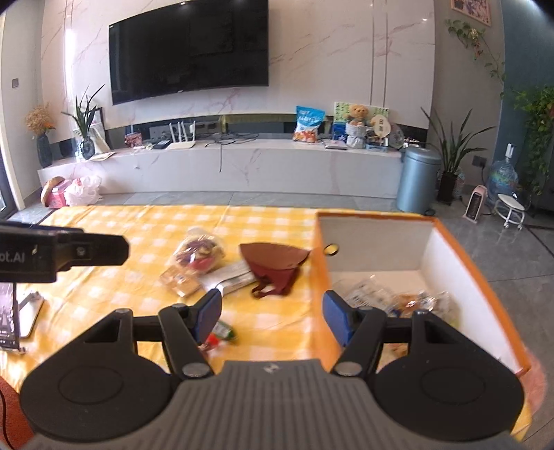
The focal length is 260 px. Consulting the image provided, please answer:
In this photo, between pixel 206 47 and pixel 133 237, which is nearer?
pixel 133 237

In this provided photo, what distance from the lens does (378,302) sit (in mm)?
306

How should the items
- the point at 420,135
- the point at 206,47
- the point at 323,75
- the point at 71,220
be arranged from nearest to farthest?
the point at 71,220, the point at 206,47, the point at 323,75, the point at 420,135

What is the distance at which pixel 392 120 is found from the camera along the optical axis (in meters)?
1.558

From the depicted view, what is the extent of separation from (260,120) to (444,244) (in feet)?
5.203

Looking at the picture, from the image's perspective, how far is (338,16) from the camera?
3.929ft

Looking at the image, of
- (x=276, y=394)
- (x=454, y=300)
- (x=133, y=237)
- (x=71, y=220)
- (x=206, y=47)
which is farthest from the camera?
(x=206, y=47)

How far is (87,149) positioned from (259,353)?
215.5 centimetres

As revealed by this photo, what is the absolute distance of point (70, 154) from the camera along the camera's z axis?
1.859 m

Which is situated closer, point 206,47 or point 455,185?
point 206,47

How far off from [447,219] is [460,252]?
1.391m

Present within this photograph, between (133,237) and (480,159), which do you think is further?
(480,159)

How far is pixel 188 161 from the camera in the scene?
1568 mm

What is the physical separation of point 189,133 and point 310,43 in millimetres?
1028

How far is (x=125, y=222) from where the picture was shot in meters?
0.579

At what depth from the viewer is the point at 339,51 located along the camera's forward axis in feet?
4.393

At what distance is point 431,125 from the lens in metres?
1.523

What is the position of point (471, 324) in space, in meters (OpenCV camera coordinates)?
(0.258, 0.118, 0.250)

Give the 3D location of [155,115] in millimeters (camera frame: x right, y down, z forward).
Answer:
(-879, -888, 1654)

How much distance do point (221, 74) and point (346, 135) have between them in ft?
2.992

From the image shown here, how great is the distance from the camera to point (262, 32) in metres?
1.226

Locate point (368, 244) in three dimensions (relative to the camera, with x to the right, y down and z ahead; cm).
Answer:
(15.2, 1.6, 40.0)

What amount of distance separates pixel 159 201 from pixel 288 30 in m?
1.411
